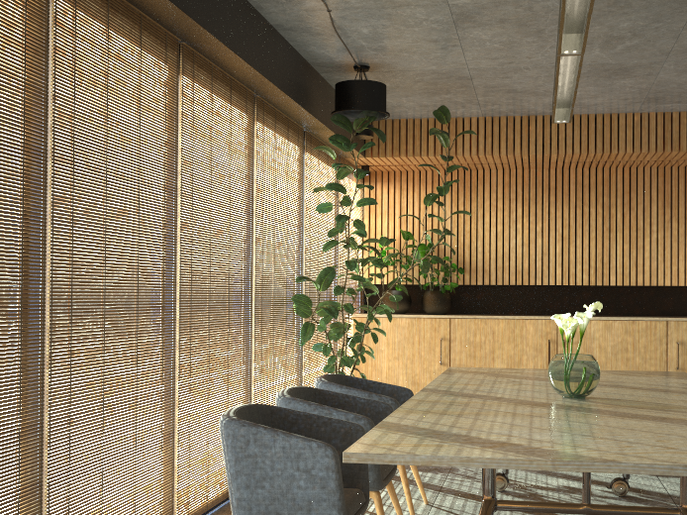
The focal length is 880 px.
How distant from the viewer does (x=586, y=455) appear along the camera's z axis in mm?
3112

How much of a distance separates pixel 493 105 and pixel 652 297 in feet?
10.9

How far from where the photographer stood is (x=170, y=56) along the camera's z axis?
5.40 metres

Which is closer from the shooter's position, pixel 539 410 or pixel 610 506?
pixel 610 506

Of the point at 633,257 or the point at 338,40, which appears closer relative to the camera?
the point at 338,40

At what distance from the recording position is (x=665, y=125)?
9298 mm

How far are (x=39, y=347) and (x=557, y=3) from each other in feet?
13.2

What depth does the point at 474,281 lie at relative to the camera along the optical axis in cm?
1080

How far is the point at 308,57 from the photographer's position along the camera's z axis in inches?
294

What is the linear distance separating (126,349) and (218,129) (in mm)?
1983

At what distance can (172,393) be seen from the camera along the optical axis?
5.46 m

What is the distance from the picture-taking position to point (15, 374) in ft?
12.5

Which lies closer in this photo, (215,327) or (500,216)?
(215,327)

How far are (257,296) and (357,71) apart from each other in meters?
2.21

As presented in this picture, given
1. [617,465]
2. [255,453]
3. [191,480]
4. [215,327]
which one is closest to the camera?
[617,465]

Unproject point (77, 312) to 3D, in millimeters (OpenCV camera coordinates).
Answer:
(-1282, 267, 4318)

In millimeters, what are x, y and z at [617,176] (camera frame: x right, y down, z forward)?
(3318, -979, 10507)

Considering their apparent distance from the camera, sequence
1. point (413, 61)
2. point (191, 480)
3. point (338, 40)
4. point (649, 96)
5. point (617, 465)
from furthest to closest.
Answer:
1. point (649, 96)
2. point (413, 61)
3. point (338, 40)
4. point (191, 480)
5. point (617, 465)

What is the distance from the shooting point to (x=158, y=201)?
5.23m

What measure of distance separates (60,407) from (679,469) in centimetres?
276

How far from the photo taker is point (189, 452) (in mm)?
5645

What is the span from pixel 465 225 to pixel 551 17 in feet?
15.7

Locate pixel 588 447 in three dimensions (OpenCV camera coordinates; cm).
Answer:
(93, 72, 328)
